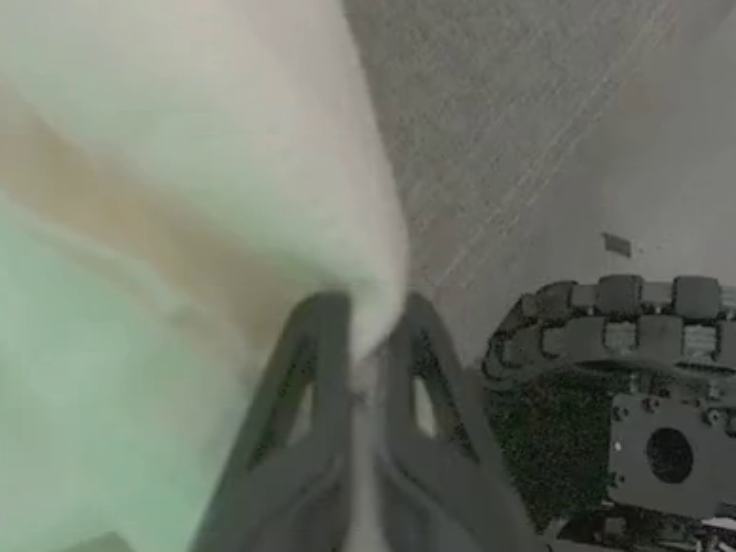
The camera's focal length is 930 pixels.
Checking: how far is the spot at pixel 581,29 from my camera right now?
I'd say 19.8 cm.
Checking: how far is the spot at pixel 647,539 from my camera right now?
I'd say 52.6 cm.
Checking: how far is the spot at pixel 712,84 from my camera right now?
I'd say 98.0 cm.
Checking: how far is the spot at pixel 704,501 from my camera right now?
I'd say 50.6 cm.
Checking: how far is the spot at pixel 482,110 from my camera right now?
I'd say 18.7 cm.
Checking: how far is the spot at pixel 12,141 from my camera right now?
I'd say 11.7 cm.
